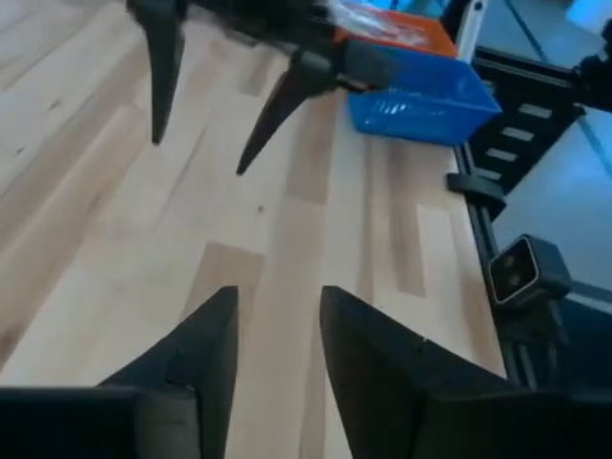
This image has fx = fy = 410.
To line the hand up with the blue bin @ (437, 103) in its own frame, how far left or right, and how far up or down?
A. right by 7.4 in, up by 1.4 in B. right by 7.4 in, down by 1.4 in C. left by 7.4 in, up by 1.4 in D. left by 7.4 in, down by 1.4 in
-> A
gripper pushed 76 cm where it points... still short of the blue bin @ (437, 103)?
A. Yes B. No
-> B
